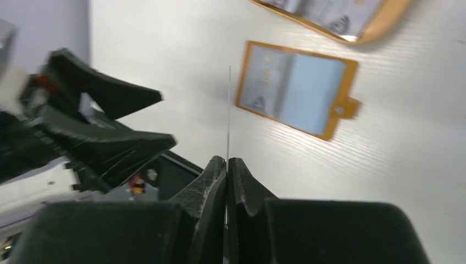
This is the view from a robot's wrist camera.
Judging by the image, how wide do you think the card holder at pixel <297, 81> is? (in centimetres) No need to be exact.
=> 10 centimetres
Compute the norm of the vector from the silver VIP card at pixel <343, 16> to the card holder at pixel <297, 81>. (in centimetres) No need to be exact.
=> 9 centimetres
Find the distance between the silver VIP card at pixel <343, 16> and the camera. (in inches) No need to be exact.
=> 11 inches
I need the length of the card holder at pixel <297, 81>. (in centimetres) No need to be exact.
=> 17 centimetres
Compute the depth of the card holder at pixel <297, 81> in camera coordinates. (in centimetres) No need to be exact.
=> 31 centimetres
